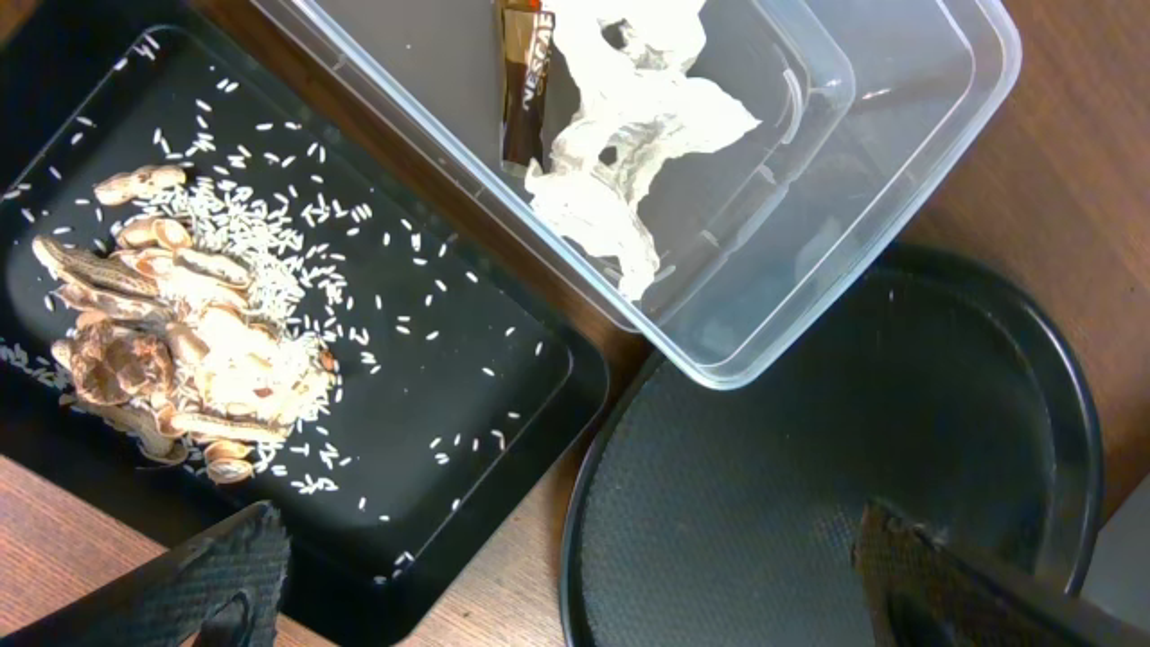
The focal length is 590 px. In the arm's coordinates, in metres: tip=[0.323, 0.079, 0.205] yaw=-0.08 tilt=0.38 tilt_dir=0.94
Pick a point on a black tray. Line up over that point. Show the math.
Black tray: pixel (920, 407)
Going straight down, the gripper lands at: (491, 335)
Gap right in the picture ≈ 0.269 m
Gap up in the picture ≈ -0.052 m
Picture right, in the arm's axes = (cos(yaw), sin(yaw)) = (cos(-0.08), sin(-0.08)) = (0.997, -0.080)
Picture up, in the arm's axes = (-sin(yaw), cos(yaw)) = (0.080, 0.997)
Move = gap right · picture right + gap up · picture up = 0.269 · (0.997, -0.080) + (-0.052) · (0.080, 0.997) = (0.264, -0.073) m
Goal = tip + move = (0.323, 0.079) + (0.264, -0.073) = (0.587, 0.006) m
Distance to move = √(0.264² + (-0.073)²) = 0.274 m
Lined up already (within 0.02 m)? 0.274 ≥ 0.02, so no
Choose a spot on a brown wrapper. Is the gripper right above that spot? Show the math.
Brown wrapper: pixel (529, 96)
Going straight down, the gripper lands at: (491, 335)
Gap right in the picture ≈ 0.014 m
Gap up in the picture ≈ 0.110 m
Picture right, in the arm's axes = (cos(yaw), sin(yaw)) = (cos(-0.08), sin(-0.08)) = (0.997, -0.080)
Picture up, in the arm's axes = (-sin(yaw), cos(yaw)) = (0.080, 0.997)
Move = gap right · picture right + gap up · picture up = 0.014 · (0.997, -0.080) + 0.110 · (0.080, 0.997) = (0.023, 0.109) m
Goal = tip + move = (0.323, 0.079) + (0.023, 0.109) = (0.346, 0.188) m
Distance to move = √(0.023² + 0.109²) = 0.111 m
Lined up (within 0.02 m)? 0.111 ≥ 0.02, so no
